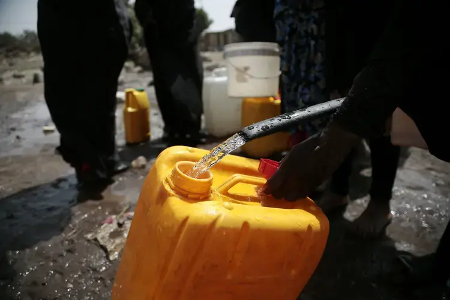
Assess if pixel x=100, y=234 is at a larger distance from the camera than the black hose.
(A) Yes
(B) No
Answer: (A)
checking depth order, pixel x=305, y=229 or pixel x=337, y=244 nearer the camera?
(A) pixel x=337, y=244
(B) pixel x=305, y=229
Answer: (B)
Estimate depth: pixel x=359, y=95.
(A) 395 millimetres
(B) 837 millimetres
Answer: (B)
